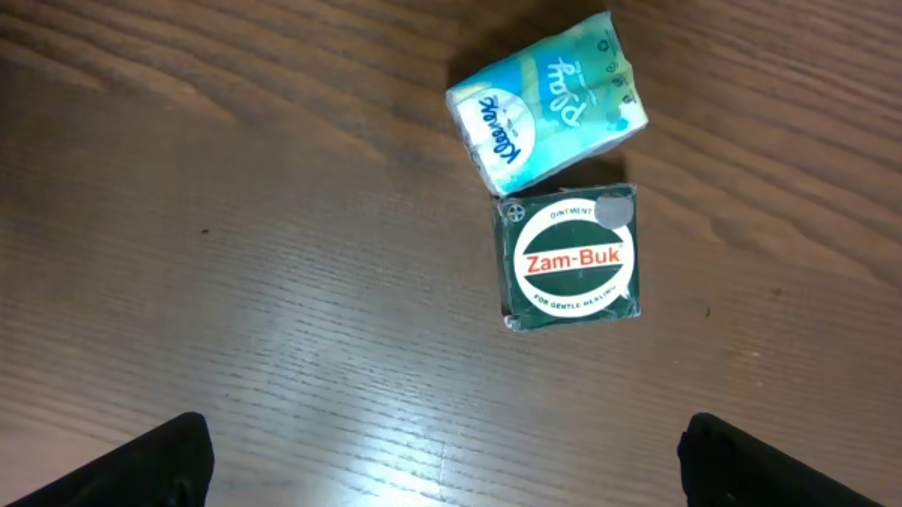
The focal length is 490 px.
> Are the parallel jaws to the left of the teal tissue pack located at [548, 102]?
yes
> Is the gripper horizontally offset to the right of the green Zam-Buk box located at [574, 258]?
no
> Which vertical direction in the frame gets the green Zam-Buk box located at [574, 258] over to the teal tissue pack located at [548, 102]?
up
